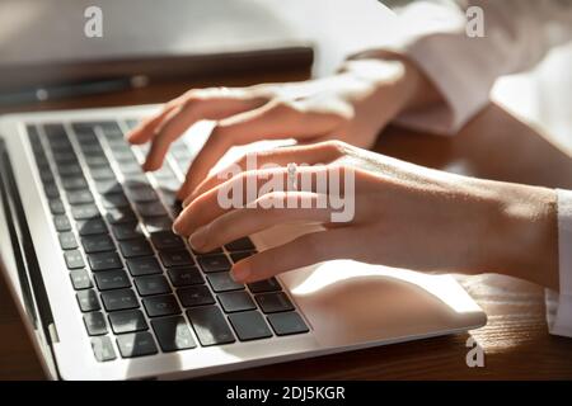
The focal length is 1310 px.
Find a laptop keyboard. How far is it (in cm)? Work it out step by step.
Location: (144, 250)
Opposite edges: (29, 126), (228, 341)
Span in pixels = √((228 − 29)² + (341 − 126)²) = 293 px
Real span ≈ 21.0 cm
Depth = focal length × real span / span in pixels = 1310 × 21.0 / 293 = 93.9 cm
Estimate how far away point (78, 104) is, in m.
1.250
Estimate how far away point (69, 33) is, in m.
1.323
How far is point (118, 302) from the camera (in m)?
0.886
